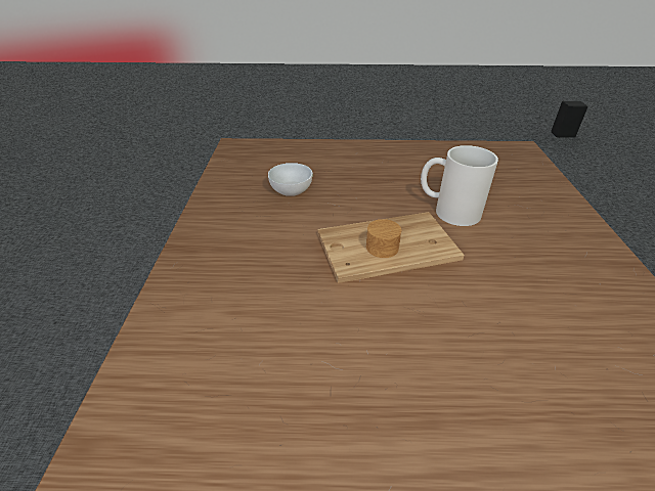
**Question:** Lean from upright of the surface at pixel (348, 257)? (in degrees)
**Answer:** 90

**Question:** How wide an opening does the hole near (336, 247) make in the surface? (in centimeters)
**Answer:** 2.1

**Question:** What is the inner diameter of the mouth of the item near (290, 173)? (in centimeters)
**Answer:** 7.9

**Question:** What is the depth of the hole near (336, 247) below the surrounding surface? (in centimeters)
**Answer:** 0.5

